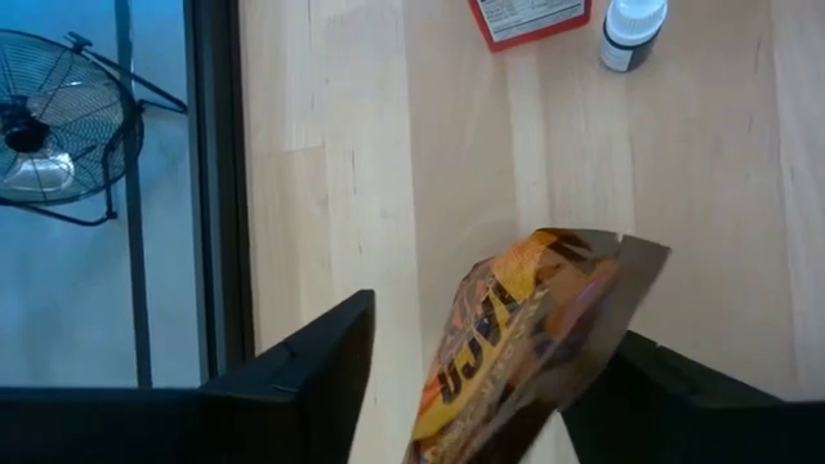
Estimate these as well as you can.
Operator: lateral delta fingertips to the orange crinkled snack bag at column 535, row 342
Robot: I'd say 11 mm right.
